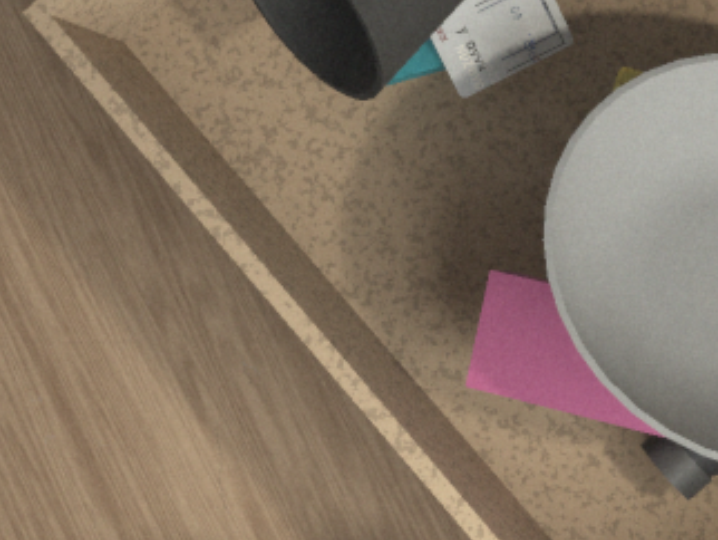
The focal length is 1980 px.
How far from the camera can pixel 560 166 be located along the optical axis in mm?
745

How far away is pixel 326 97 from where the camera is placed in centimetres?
87.3

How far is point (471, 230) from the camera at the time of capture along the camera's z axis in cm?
86.5

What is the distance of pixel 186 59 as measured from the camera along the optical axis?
881 mm

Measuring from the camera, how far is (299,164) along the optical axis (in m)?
0.88

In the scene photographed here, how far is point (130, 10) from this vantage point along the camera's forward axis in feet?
2.78
